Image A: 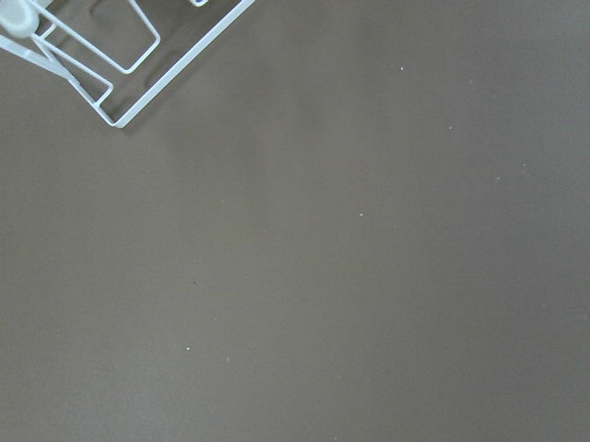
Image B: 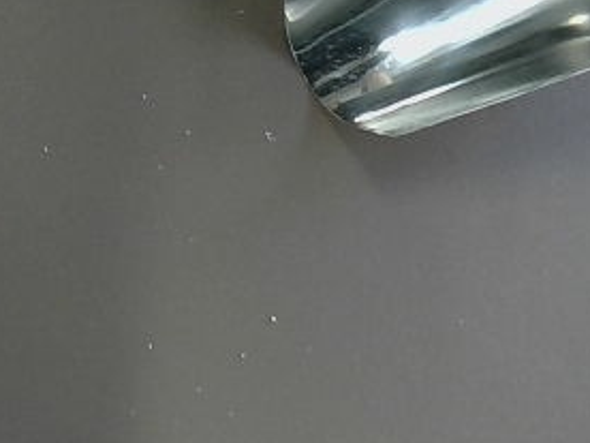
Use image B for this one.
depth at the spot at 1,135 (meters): 0.34
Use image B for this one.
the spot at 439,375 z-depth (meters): 0.34
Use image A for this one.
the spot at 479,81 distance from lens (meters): 0.37
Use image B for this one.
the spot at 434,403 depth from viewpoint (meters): 0.34
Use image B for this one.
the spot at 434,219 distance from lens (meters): 0.34
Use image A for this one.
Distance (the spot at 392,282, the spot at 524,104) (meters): 0.19
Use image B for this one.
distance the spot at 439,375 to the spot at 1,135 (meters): 0.17
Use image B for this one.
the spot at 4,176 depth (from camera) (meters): 0.34
